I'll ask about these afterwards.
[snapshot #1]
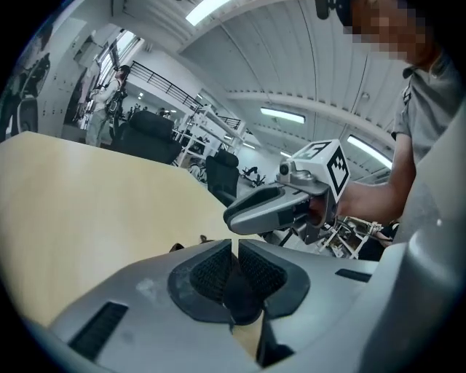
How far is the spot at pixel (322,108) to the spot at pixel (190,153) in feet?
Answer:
10.7
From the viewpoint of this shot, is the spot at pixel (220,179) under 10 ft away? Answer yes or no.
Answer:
Yes.
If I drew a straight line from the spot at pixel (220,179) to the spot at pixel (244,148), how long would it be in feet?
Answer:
14.0
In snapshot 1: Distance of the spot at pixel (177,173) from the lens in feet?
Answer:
1.9
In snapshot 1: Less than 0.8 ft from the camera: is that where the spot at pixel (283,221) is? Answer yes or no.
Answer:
Yes.
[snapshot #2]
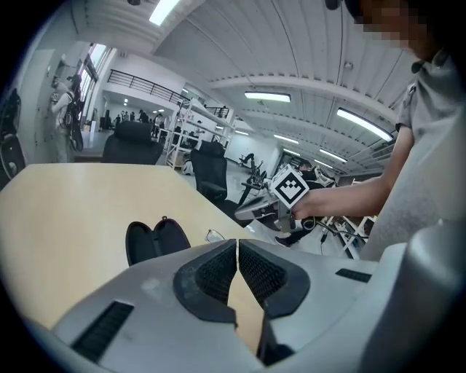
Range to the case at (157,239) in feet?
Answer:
0.7
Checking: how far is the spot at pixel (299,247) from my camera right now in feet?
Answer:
5.8
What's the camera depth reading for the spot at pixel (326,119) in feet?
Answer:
7.2
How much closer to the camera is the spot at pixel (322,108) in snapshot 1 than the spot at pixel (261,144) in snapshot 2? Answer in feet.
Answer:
10.2
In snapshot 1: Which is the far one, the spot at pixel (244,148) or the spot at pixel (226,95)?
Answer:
spot at pixel (244,148)
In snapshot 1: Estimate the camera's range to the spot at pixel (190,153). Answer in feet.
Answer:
9.4
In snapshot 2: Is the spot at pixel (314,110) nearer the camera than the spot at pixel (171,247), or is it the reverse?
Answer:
spot at pixel (171,247)
